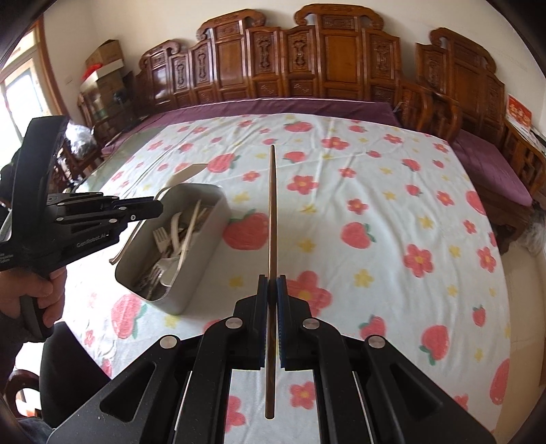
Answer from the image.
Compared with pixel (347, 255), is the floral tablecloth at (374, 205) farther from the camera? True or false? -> true
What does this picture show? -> A table with a strawberry-and-flower-patterned cloth holds a grey container of utensils and a long thin stick, with carved wooden seating behind it and a person's hand holding a black device on the left.
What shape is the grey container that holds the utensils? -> It is a rectangular, open-topped box.
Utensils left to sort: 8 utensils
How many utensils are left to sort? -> There are 8 utensils left to sort.
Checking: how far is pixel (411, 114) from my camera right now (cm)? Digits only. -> 63.6
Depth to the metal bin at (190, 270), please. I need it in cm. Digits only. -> 25.8
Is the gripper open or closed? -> It looks closed.
